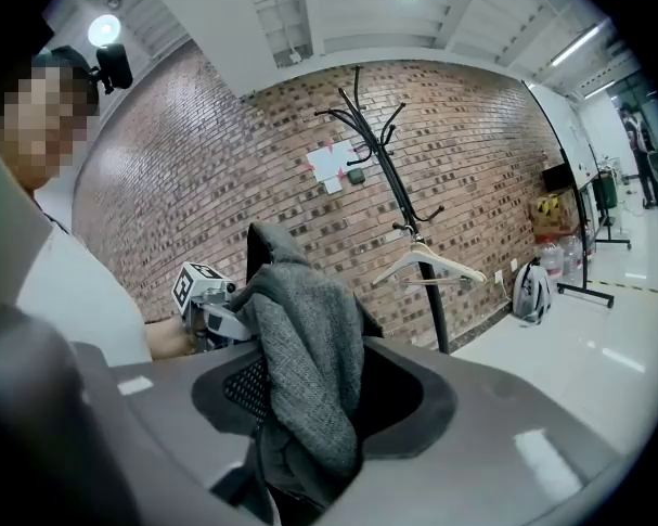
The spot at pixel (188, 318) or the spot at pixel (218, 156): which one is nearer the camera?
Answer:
the spot at pixel (188, 318)
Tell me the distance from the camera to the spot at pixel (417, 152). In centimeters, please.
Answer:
88.6 cm
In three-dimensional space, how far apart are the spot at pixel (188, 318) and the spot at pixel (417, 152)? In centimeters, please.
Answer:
134.3 cm
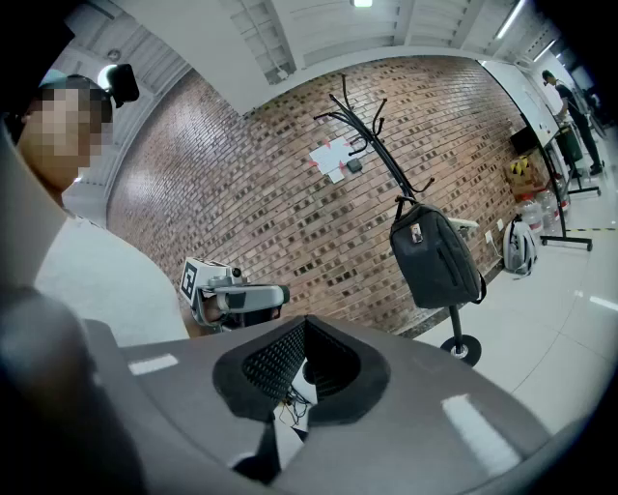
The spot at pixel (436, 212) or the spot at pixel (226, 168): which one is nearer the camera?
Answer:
the spot at pixel (436, 212)
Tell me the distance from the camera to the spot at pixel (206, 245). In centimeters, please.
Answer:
120.2 cm
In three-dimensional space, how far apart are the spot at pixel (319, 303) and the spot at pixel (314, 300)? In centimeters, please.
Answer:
4.3 cm
